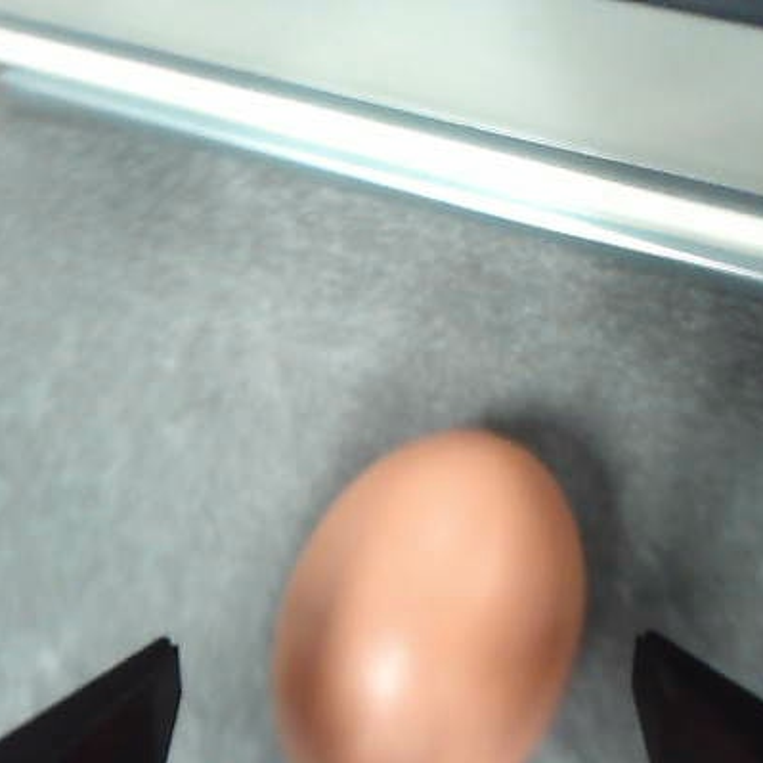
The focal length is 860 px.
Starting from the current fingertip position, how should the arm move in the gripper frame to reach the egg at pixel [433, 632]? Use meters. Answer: right by 0.003 meters, up by 0.007 meters, back by 0.003 meters
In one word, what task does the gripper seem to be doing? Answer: Grasping
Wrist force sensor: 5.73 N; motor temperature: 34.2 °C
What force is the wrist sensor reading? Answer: 5.73 N
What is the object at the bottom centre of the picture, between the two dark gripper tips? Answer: A brown egg
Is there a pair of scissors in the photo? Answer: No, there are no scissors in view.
